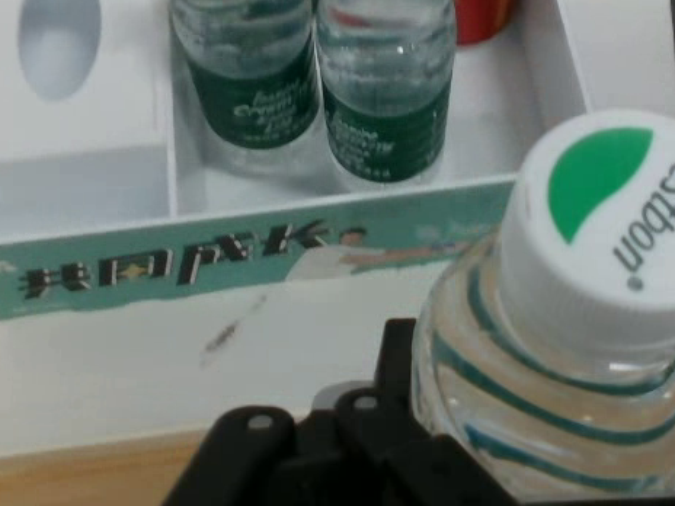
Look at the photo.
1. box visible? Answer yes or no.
Yes
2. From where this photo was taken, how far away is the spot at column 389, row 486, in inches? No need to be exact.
5
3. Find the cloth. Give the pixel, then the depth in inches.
Cloth not visible
